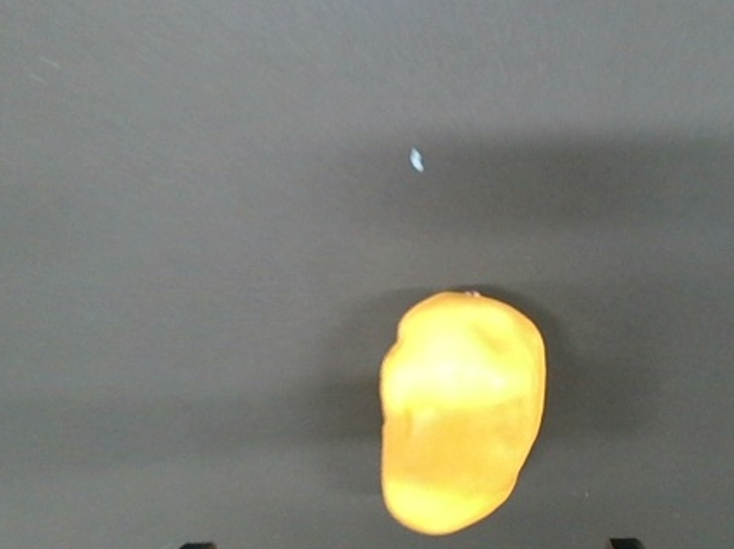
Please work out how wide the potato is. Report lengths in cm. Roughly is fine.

6 cm

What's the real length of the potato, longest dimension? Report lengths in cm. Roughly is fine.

9 cm

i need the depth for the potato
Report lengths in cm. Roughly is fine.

22 cm

